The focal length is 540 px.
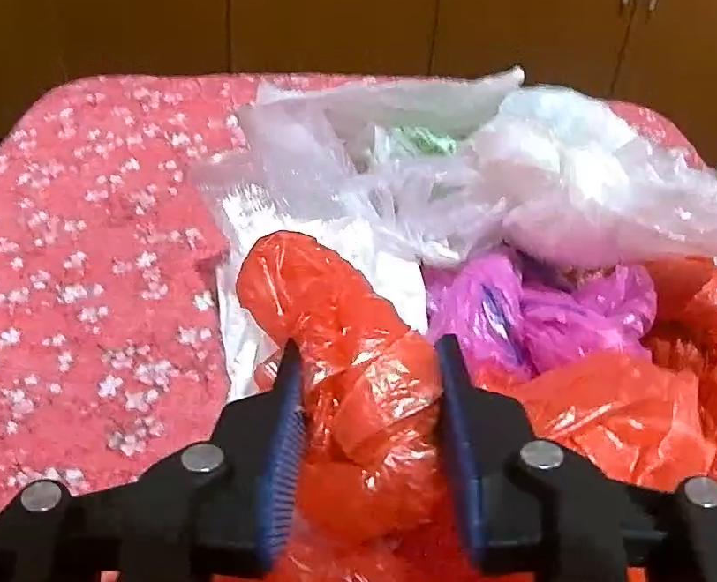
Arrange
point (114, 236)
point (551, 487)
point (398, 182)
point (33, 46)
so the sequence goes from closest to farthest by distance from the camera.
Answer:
1. point (551, 487)
2. point (398, 182)
3. point (114, 236)
4. point (33, 46)

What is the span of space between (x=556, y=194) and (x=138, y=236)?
0.668 ft

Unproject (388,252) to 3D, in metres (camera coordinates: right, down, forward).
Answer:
(0.011, -0.014, 0.197)

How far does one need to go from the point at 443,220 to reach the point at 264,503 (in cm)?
14.0

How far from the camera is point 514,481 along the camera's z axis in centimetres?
7.6

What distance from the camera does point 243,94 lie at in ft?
1.218

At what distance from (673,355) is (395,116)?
156mm

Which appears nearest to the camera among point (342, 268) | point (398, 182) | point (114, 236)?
point (342, 268)

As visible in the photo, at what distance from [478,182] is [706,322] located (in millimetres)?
104

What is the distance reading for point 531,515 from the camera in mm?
70

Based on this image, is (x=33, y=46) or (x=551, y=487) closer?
(x=551, y=487)

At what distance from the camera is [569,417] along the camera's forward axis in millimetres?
112

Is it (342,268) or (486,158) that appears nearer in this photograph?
(342,268)

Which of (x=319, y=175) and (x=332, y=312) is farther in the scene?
(x=319, y=175)

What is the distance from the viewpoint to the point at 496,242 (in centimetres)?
18.9

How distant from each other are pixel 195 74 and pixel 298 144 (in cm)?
88.0

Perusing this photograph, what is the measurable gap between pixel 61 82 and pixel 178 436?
3.540 feet

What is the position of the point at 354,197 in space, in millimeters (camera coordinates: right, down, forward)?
(-2, -34, 197)

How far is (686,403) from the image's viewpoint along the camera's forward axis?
0.114 metres

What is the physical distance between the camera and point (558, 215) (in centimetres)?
16.4

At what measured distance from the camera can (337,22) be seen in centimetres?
87.9

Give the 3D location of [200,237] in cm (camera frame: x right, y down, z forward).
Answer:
(-8.1, -2.6, 26.7)

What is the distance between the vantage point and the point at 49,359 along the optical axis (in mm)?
205
